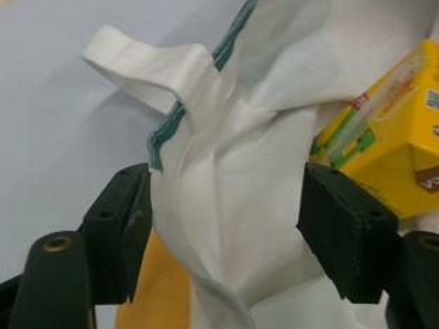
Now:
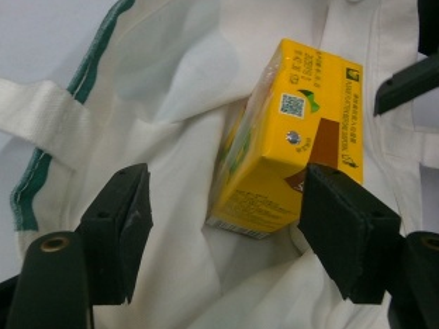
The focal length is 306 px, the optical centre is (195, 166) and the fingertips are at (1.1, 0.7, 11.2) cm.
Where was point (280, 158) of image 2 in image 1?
[427, 147]
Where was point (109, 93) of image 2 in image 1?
[235, 68]
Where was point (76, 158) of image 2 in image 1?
[201, 120]
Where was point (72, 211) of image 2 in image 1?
[182, 168]
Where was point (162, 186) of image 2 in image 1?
[256, 166]
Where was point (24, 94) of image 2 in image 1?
[166, 55]
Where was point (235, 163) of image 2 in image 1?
[342, 156]
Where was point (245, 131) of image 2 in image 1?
[360, 126]
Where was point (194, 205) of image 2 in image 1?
[290, 187]
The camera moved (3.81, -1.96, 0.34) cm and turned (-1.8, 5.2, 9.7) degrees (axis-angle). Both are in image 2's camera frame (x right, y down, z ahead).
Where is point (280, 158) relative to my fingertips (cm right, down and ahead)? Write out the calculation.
Match in image 1: (427, 147)
Lens distortion: small
Without the rotation = (427, 147) rotated by (1.8, -5.2, -9.7) degrees = (380, 104)
Shift in x = 380 - 280 = 100 px
Pixels from centre = 380 - 195 = 185 px
Depth = (focal length × move right - pixels from centre × move ahead) / shift = (306 × 3.81 - 185 × 0.34) / 100 = (1165.86 - 62.9) / 100 = 1102.96 / 100 = 11.0 cm
Right of the camera = (x - centre x) × depth / focal length = (280 - 195) × 11.0 / 306 = 3.1 cm
Down from the camera = (y - centre y) × depth / focal length = (158 - 166) × 11.0 / 306 = -0.3 cm
Offset = (right, down, depth) - fingertips = (3.1, -0.3, 11.0) - (1.1, 0.7, 11.2) = (2.0, -1.0, -0.2) cm
Between the fingers? maybe
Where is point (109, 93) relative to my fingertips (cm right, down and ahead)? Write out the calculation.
Match in image 1: (235, 68)
Lens distortion: small
Without the rotation = (235, 68) rotated by (1.8, -5.2, -9.7) degrees = (189, 55)
Shift in x = 189 - 109 = 80 px
Pixels from centre = 189 - 195 = -6 px
Depth = (focal length × move right - pixels from centre × move ahead) / shift = (306 × 3.81 - (-6) × 0.34) / 80 = (1165.86 - (-2.04)) / 80 = 1167.9 / 80 = 14.6 cm
Right of the camera = (x - centre x) × depth / focal length = (109 - 195) × 14.6 / 306 = -4.1 cm
Down from the camera = (y - centre y) × depth / focal length = (93 - 166) × 14.6 / 306 = -3.5 cm
Offset = (right, down, depth) - fingertips = (-4.1, -3.5, 14.6) - (1.1, 0.7, 11.2) = (-5.2, -4.2, 3.4) cm
Between the fingers? no
